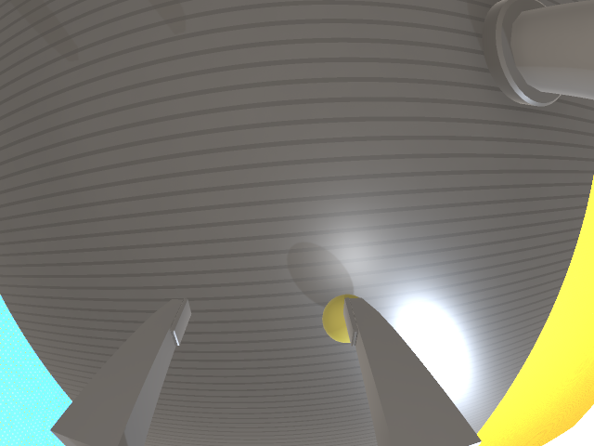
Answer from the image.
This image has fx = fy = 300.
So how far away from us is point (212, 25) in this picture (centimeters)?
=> Around 16.0 cm
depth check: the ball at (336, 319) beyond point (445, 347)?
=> No
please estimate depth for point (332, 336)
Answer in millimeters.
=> Around 222 mm
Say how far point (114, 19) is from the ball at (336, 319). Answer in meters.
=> Around 0.274 m
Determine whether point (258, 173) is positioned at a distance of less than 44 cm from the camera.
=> Yes
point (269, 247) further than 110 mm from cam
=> Yes
